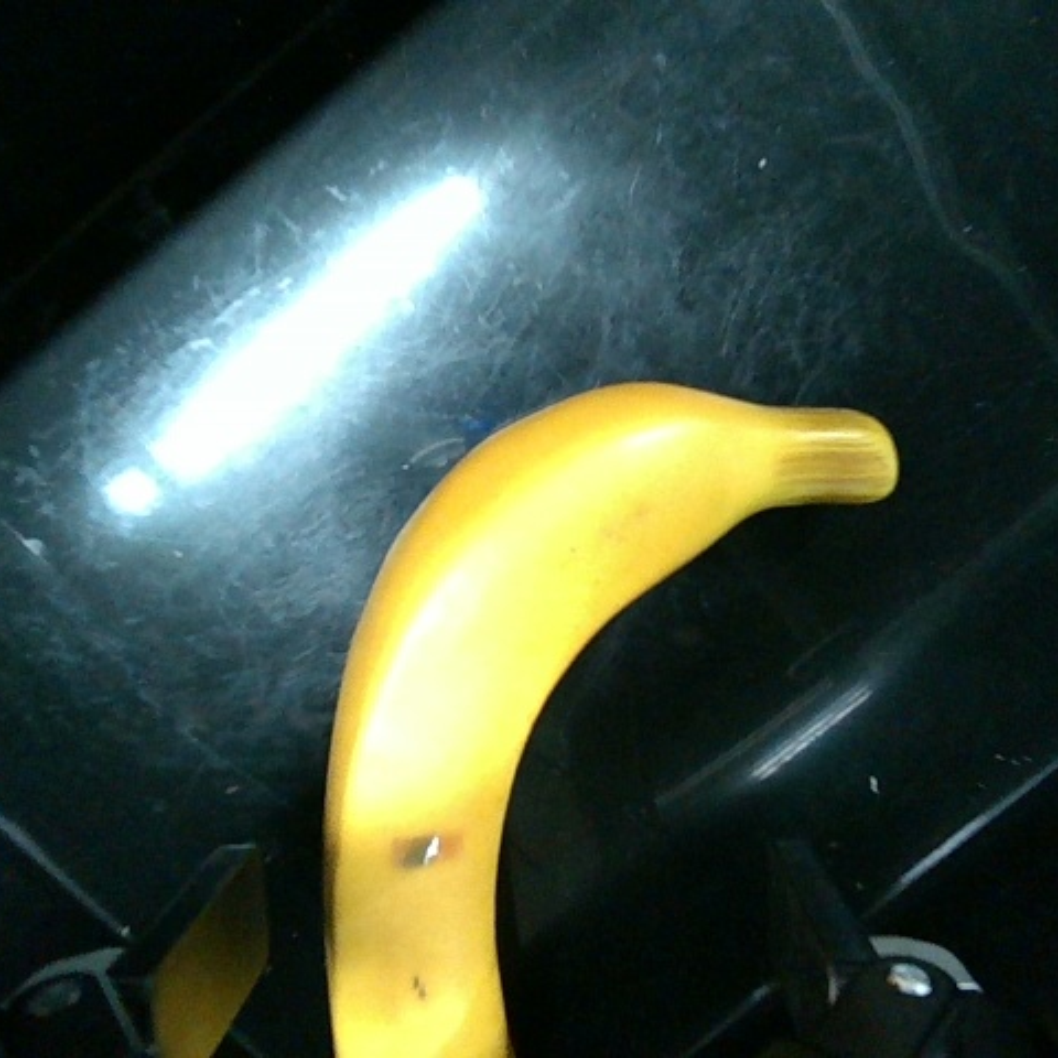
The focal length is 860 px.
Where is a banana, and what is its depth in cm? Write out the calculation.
Location: (523, 574)
Endpoints: (329, 981), (723, 396)
Size in the image = √((723 - 329)² + (981 - 396)²) = 705 px
Actual size ≈ 12.6 cm
Depth = focal length · actual size / size in the image = 860 · 12.6 / 705 = 15.4 cm
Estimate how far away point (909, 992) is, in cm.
10.1
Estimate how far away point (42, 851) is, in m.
0.178
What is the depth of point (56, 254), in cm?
15.9
